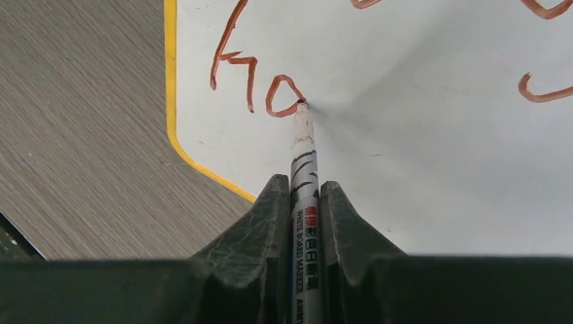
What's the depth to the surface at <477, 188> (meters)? The surface at <477, 188> sits 0.173 m from the camera.
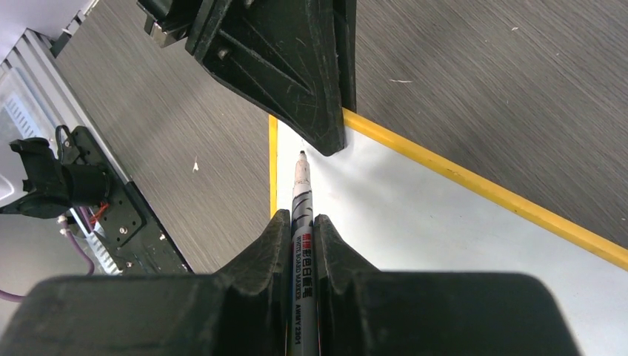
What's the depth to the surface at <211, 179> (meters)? The surface at <211, 179> sits 0.444 m from the camera.
